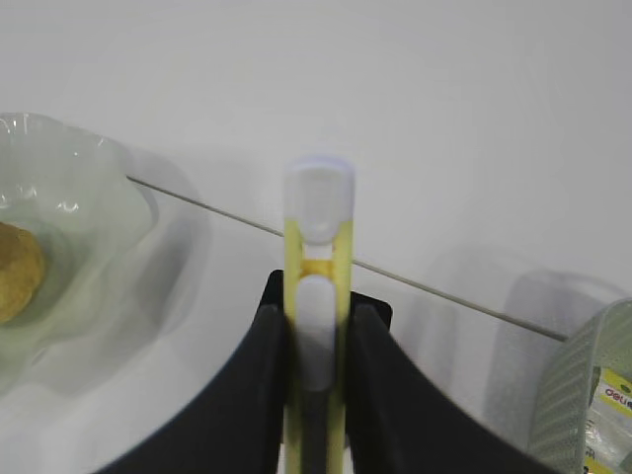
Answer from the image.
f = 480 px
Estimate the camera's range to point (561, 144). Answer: 494mm.
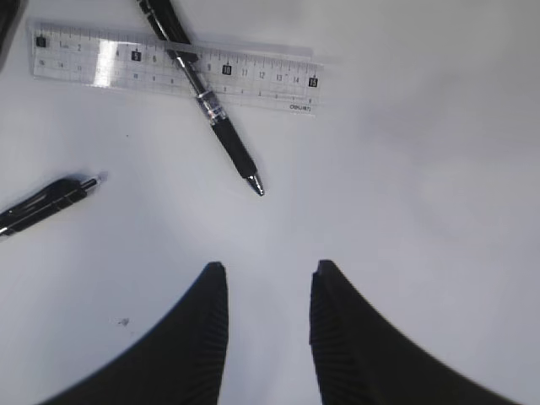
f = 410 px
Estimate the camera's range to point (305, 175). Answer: 272mm.
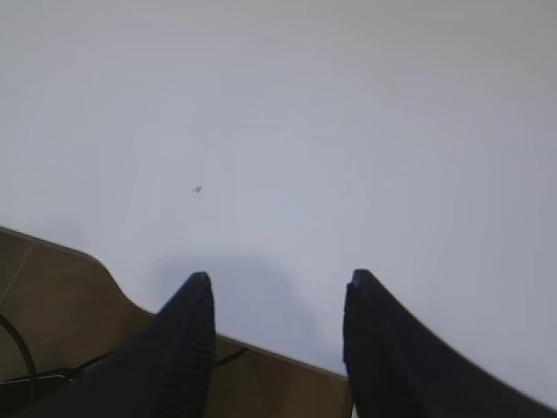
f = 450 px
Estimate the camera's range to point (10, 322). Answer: 1042mm.
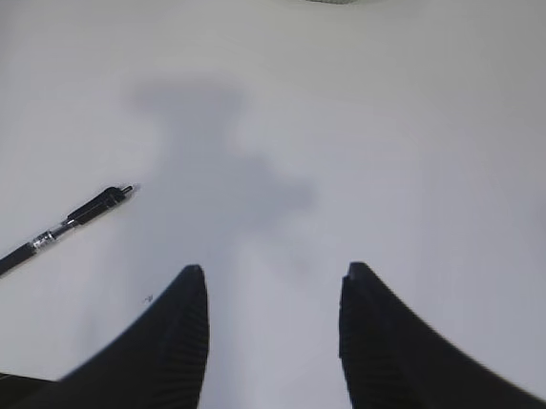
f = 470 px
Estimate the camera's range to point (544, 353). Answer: 396mm.
